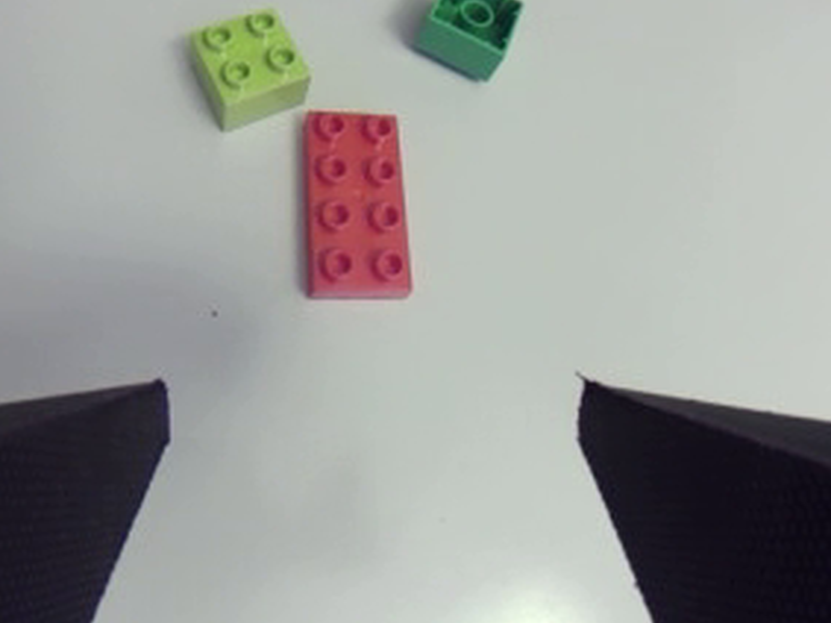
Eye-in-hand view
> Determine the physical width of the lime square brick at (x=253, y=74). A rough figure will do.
3 centimeters
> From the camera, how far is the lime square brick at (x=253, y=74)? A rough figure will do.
21 centimeters
